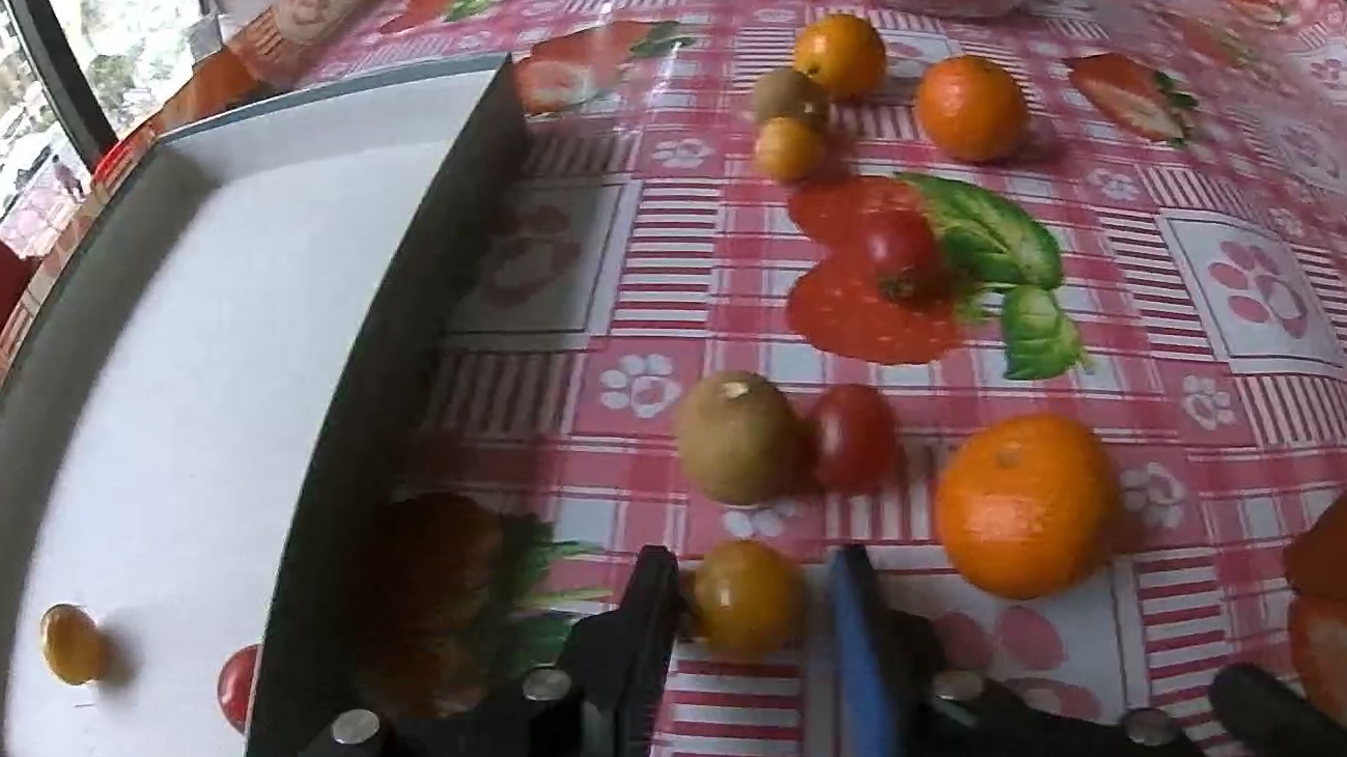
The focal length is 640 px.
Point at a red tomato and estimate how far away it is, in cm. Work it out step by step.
Location: (851, 422)
Edges: (849, 383), (860, 493)
Span in the image = sqrt((860 - 849)^2 + (493 - 383)^2) = 111 px
Physical span ≈ 2.2 cm
Distance from the camera = focal length * physical span / span in the image = 640 * 2.2 / 111 = 12.7 cm
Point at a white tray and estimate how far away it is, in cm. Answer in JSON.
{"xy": [241, 324], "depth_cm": 16.4}
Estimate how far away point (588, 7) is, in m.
0.280
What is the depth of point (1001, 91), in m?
0.179
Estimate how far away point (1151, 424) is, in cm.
14.4
